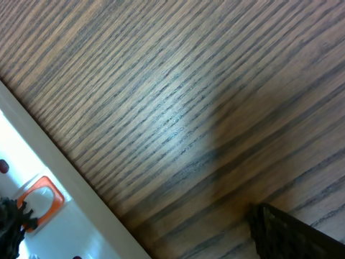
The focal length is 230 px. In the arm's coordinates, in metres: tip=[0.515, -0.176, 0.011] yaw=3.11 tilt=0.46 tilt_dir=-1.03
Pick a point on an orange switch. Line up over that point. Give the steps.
Orange switch: at (42, 196)
Where the gripper would land: (151, 197)
Offset right in the picture ~ -0.045 m
Offset up in the picture ~ 0.004 m
Picture right, in the arm's axes = (cos(yaw), sin(yaw)) = (cos(3.11), sin(3.11)) = (-1.000, 0.032)
Picture up, in the arm's axes = (-sin(yaw), cos(yaw)) = (-0.032, -1.000)
Move = offset right * picture right + offset up * picture up = -0.045 * (-1.000, 0.032) + 0.004 * (-0.032, -1.000) = (0.045, -0.005) m
New position = tip + move = (0.515, -0.176) + (0.045, -0.005) = (0.560, -0.181) m
Length of the move = sqrt(0.045**2 + (-0.005)**2) = 0.045 m
Already lined up (within 0.02 m)? 0.045 >= 0.02, so no
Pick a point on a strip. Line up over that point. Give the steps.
Strip: at (79, 208)
Where the gripper would land: (151, 197)
Offset right in the picture ~ -0.028 m
Offset up in the picture ~ -0.001 m
Picture right, in the arm's axes = (cos(yaw), sin(yaw)) = (cos(3.11), sin(3.11)) = (-1.000, 0.032)
Picture up, in the arm's axes = (-sin(yaw), cos(yaw)) = (-0.032, -1.000)
Move = offset right * picture right + offset up * picture up = -0.028 * (-1.000, 0.032) + (-0.001) * (-0.032, -1.000) = (0.028, 0.000) m
New position = tip + move = (0.515, -0.176) + (0.028, 0.000) = (0.543, -0.176) m
Length of the move = sqrt(0.028**2 + 0.000**2) = 0.028 m
Already lined up (within 0.02 m)? 0.028 >= 0.02, so no
